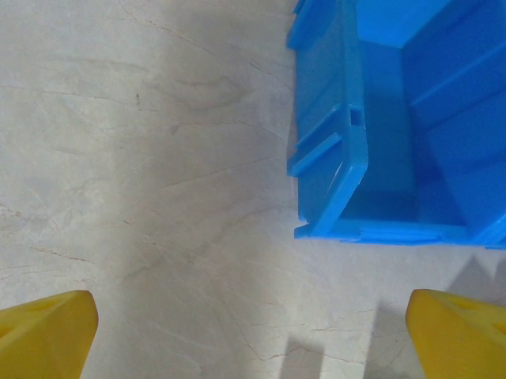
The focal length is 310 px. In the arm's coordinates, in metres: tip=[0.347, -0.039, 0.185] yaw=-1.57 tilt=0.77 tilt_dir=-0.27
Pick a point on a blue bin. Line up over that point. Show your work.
Blue bin: pixel (398, 163)
Where the gripper would land: (197, 290)
Offset right in the image ≈ 0.197 m
Offset up in the image ≈ 0.121 m
Image right, in the arm's axes = (cos(yaw), sin(yaw)) = (cos(-1.57), sin(-1.57)) = (0.001, -1.000)
Image up, in the arm's axes = (-sin(yaw), cos(yaw)) = (1.000, 0.001)
Move = offset right · image right + offset up · image up = 0.197 · (0.001, -1.000) + 0.121 · (1.000, 0.001) = (0.121, -0.197) m
Goal = tip + move = (0.347, -0.039) + (0.121, -0.197) = (0.468, -0.236) m
Length of the move = √(0.121² + (-0.197)²) = 0.231 m
Lined up before moving (within 0.02 m)? 0.231 ≥ 0.02, so no
